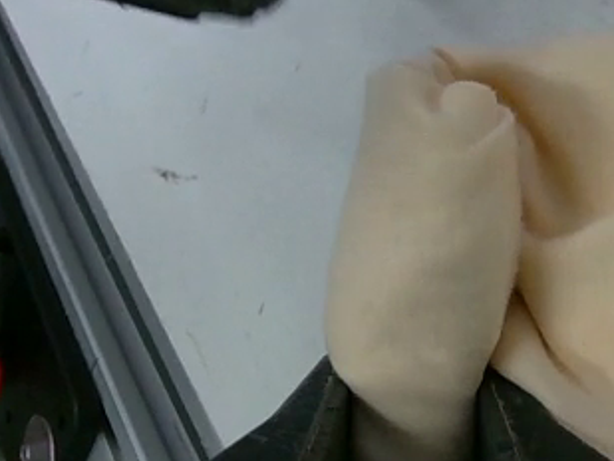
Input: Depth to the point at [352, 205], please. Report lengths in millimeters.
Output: around 130 mm
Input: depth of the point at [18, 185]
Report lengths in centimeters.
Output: around 37.7 cm
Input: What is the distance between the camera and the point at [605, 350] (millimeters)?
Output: around 122 mm
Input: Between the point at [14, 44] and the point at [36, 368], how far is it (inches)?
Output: around 6.7 in
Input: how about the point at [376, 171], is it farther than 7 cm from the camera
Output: yes
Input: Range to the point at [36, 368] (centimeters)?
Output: around 32.6 cm
